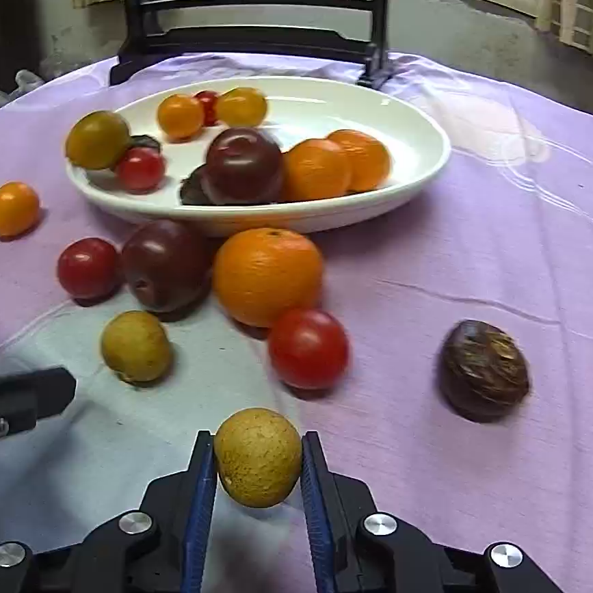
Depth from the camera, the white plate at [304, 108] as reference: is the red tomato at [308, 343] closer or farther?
closer
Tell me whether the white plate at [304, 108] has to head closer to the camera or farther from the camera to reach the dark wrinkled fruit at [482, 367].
closer
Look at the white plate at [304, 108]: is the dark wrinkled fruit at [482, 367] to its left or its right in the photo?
right
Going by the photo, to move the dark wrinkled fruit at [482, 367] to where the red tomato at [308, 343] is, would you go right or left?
left
